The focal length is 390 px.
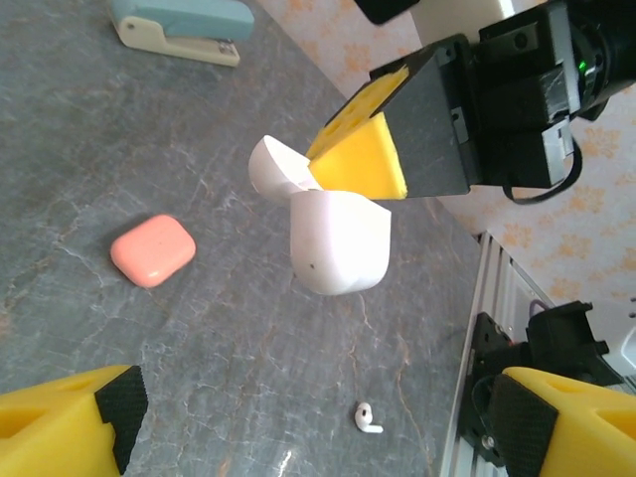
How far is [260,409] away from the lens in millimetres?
300

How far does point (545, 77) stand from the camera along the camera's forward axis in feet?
0.469

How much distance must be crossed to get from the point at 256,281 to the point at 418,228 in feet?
1.017

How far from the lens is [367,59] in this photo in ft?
2.161

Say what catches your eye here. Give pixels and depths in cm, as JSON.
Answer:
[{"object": "open white charging case", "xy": [333, 234], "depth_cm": 12.0}]

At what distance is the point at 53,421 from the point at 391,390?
0.370 meters

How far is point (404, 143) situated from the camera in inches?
5.99

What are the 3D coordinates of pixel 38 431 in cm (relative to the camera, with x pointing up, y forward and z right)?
(-3.1, 6.2, -4.4)

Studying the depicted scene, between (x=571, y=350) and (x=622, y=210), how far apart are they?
1.139 ft

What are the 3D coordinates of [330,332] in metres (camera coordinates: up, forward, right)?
(-0.090, 0.381, 0.017)

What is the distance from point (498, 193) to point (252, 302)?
515mm

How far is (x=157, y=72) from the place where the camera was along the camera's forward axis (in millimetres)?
411

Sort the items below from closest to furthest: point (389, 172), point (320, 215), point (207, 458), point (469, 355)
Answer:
point (320, 215)
point (389, 172)
point (207, 458)
point (469, 355)

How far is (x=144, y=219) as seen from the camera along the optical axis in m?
0.319

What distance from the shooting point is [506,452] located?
8.4 cm

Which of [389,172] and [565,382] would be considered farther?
[389,172]

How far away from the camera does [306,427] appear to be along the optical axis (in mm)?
317

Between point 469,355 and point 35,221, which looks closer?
point 35,221
